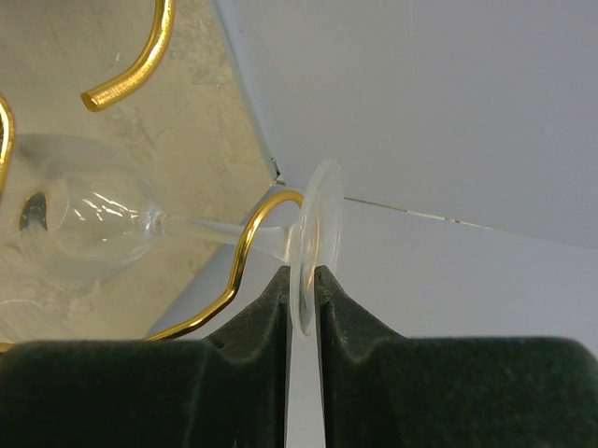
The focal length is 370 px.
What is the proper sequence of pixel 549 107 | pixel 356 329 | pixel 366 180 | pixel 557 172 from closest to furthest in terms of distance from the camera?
pixel 356 329, pixel 549 107, pixel 557 172, pixel 366 180

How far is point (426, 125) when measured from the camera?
0.455 metres

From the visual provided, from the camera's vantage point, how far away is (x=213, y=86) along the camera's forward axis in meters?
0.476

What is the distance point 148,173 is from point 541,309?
0.487 metres

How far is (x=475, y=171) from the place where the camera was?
0.469 metres

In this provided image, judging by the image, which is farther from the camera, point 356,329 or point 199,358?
point 356,329

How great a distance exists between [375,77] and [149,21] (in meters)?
0.259

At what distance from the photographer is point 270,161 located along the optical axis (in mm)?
634

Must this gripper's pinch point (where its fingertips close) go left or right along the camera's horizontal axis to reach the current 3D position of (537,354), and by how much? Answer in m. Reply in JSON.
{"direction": "right", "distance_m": 0.022}

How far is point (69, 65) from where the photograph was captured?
0.330 meters

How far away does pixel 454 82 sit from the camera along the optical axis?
0.400 metres

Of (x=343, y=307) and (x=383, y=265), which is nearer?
(x=343, y=307)

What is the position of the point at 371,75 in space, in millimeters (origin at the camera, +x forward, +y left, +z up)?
(441, -80, 186)

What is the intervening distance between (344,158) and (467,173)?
0.179m

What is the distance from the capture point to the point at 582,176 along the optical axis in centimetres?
40.3

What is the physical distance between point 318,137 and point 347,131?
0.054 metres

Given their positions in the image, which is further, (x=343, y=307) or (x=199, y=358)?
(x=343, y=307)

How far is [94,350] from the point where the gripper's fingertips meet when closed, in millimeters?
118

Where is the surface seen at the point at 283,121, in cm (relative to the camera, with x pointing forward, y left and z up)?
(56.9, 3.4, 16.6)

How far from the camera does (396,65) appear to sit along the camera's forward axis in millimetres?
417

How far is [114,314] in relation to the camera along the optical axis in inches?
16.94

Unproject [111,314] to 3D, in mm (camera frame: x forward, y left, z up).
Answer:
(427, 227, -100)

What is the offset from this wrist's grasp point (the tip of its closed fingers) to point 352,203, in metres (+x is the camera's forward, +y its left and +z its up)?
(0.470, -0.081, 0.058)

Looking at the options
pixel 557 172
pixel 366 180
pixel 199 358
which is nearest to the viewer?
pixel 199 358

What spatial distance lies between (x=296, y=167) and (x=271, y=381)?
1.912 feet

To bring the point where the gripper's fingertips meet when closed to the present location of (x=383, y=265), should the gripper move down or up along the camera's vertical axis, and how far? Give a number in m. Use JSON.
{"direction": "down", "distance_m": 0.036}

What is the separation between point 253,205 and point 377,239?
20.9 cm
